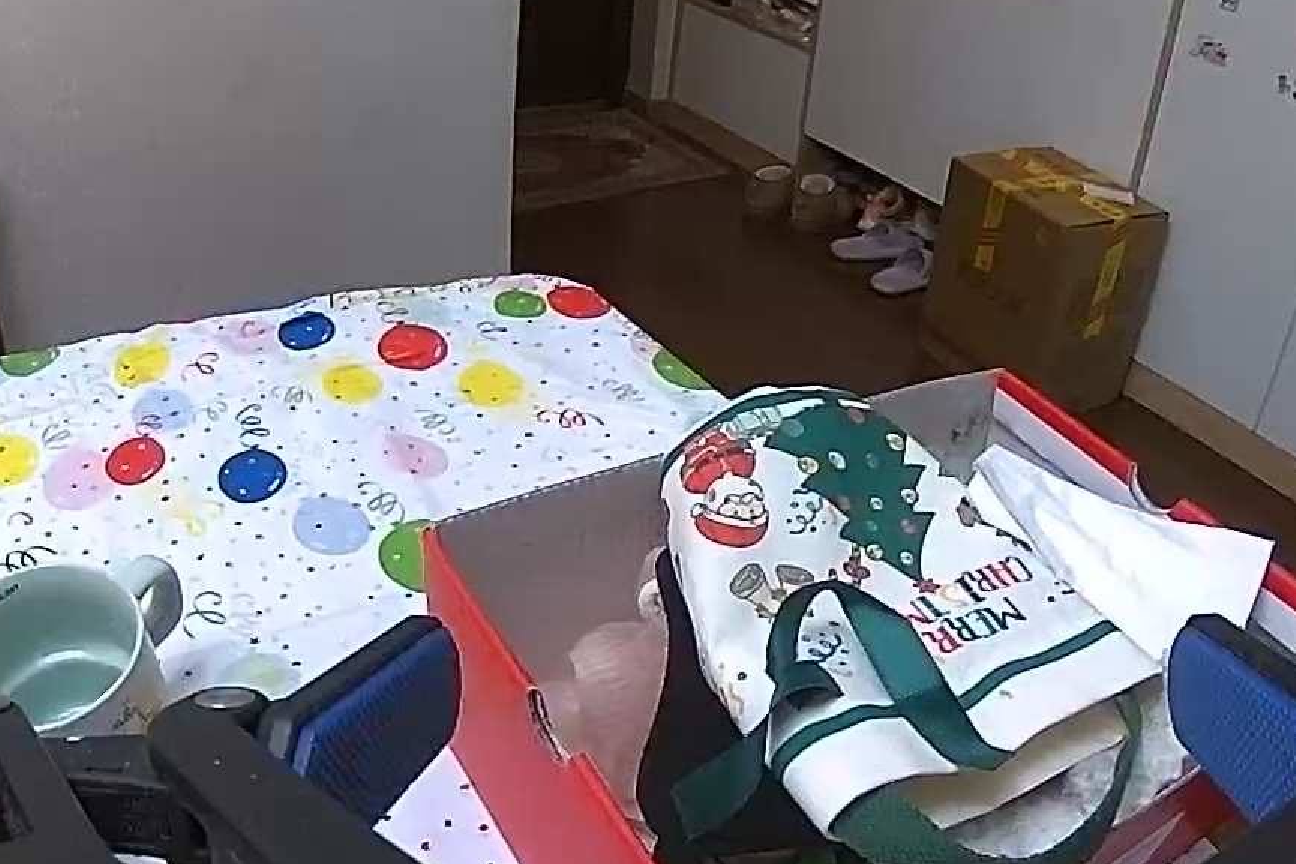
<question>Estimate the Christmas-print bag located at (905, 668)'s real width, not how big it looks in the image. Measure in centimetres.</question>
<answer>14.4 centimetres.</answer>
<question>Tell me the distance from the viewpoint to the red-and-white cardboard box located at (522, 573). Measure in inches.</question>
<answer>16.0 inches.</answer>
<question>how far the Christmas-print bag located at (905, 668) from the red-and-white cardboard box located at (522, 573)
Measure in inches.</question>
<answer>6.3 inches.</answer>
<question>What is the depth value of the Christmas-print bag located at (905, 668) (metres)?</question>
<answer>0.323 metres.</answer>
